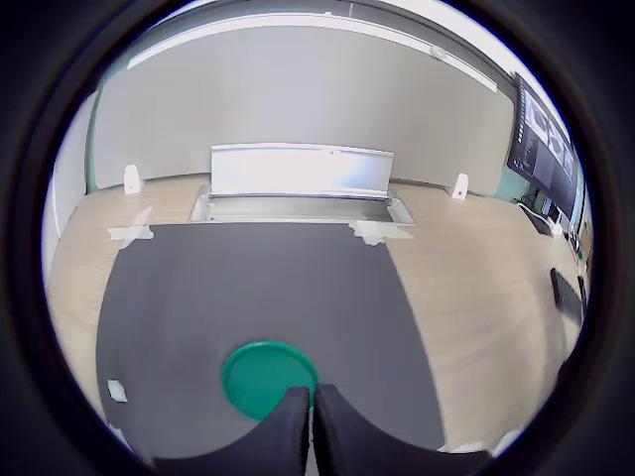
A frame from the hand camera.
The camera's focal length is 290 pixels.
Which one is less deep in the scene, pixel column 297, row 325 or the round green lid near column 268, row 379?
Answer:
round green lid near column 268, row 379
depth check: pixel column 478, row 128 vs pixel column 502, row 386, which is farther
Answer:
pixel column 478, row 128
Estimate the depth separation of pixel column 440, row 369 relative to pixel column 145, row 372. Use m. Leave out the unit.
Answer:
0.061
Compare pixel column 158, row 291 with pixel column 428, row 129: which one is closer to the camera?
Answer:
pixel column 158, row 291
